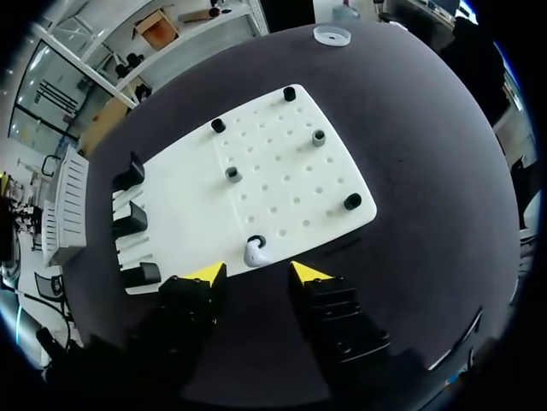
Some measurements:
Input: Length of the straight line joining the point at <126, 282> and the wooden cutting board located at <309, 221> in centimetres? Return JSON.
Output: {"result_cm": null}
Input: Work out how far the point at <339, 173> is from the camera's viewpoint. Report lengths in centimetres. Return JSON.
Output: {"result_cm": 14.1}
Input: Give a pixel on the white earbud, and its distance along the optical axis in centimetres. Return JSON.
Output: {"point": [253, 252], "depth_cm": 12.3}
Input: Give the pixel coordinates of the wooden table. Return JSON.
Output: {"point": null}
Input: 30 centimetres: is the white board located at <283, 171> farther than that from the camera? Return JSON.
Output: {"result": false}
